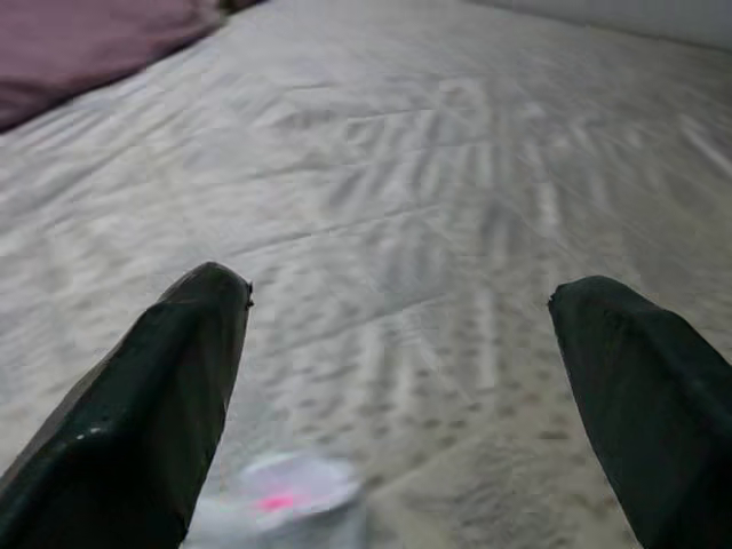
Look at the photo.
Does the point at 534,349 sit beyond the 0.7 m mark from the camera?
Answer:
nope
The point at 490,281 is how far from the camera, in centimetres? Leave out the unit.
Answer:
38.0
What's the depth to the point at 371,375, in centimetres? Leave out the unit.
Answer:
29.5
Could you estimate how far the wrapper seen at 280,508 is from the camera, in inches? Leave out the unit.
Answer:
8.9
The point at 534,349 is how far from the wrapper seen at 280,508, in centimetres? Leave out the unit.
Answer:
20.0
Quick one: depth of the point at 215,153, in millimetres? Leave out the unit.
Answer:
470
